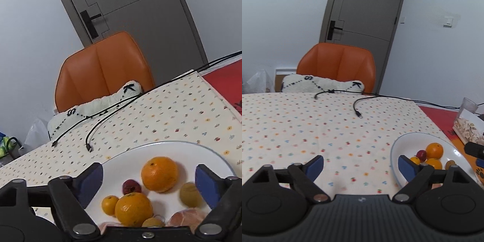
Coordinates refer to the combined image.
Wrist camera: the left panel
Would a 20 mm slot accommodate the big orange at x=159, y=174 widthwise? No
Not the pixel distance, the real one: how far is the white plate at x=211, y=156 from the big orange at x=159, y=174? 58 mm or so.
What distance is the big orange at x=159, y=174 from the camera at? I'd say 225 mm.
